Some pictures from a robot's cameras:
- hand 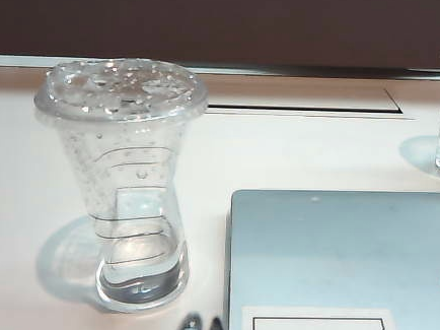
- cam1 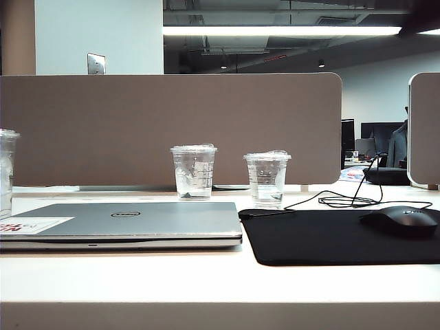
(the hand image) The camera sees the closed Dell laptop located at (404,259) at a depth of 12.8 in.
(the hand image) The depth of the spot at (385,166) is 18.9 in.
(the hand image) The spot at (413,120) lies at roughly 23.0 in from the camera.
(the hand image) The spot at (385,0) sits 25.5 in from the camera.
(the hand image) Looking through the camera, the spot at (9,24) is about 27.7 in away.
